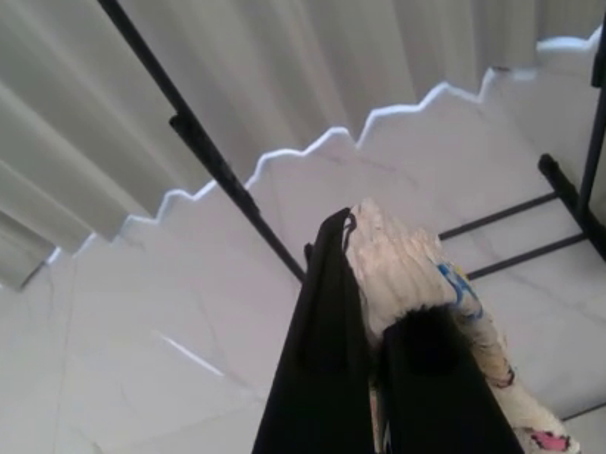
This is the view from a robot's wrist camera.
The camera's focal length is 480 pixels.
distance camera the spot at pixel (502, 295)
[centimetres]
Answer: 117.3 centimetres
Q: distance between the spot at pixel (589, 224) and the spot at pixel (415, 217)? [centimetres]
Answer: 44.0 centimetres
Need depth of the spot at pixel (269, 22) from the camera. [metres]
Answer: 1.307 metres
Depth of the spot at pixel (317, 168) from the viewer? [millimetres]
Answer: 1619 millimetres
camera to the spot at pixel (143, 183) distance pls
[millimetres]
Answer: 1669 millimetres
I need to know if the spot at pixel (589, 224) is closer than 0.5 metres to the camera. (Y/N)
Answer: N
